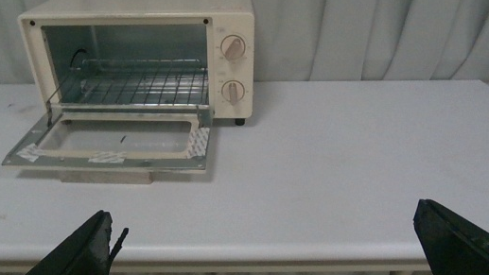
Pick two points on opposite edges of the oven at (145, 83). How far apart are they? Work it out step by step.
Physical size ~ 35.2 cm
Edges: (37, 85), (252, 83)
Size in the image = sqrt((252 - 37)**2 + (85 - 83)**2) = 215 px
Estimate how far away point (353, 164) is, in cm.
56.7
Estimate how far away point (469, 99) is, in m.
0.782
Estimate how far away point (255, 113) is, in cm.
72.4
